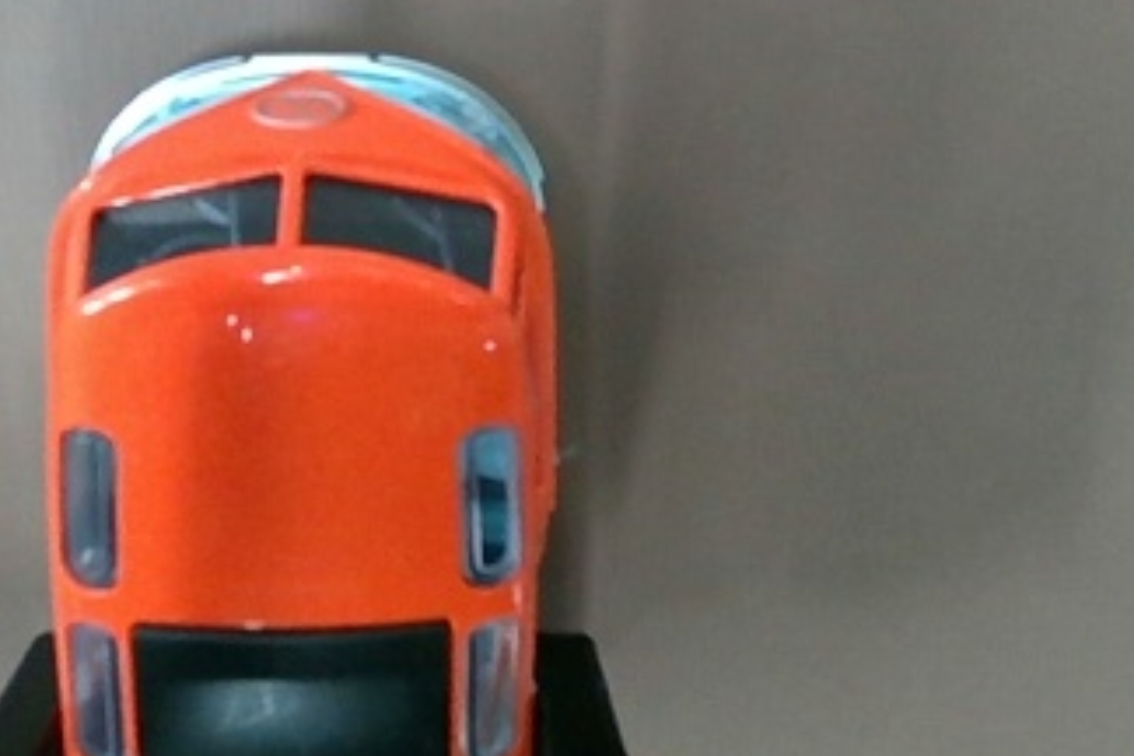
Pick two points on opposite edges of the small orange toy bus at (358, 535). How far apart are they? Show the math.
True size ≈ 4.5 cm
Edges: (54, 535), (544, 535)
Size in the image = 544 - 54 = 490 px
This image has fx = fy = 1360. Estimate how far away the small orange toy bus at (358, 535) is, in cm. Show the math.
Distance = focal length × true size / size in the image = 1360 × 4.5 / 490 = 12.5 cm
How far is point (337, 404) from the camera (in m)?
0.12
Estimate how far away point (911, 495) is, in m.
0.17
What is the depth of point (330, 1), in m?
0.15
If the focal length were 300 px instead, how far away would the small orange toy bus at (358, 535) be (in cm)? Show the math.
Distance = focal length × true size / size in the image = 300 × 4.5 / 490 = 2.8 cm
